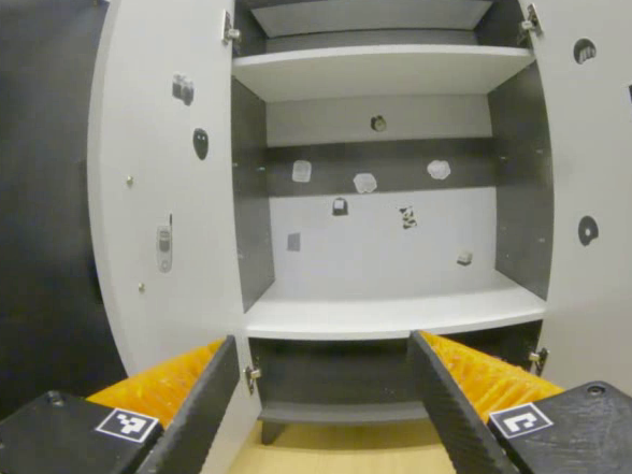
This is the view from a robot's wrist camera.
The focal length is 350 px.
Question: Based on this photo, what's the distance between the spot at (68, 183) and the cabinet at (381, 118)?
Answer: Around 89.4 centimeters

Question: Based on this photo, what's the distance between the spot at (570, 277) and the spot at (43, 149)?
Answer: Around 120.5 centimeters

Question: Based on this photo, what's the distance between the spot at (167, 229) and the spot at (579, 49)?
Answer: Around 50.3 centimeters

